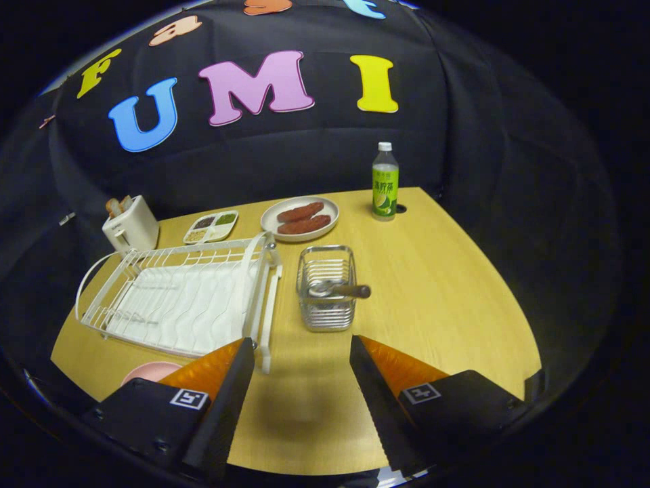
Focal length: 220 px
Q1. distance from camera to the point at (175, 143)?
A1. about 563 mm

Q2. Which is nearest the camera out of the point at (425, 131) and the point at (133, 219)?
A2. the point at (133, 219)

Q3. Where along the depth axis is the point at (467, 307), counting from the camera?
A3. about 305 mm

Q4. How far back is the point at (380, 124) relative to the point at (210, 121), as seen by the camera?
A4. about 103 mm

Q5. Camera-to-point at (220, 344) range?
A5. about 278 mm

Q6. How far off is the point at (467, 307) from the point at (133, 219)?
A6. about 802 mm

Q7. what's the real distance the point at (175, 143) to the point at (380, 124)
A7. about 712 mm

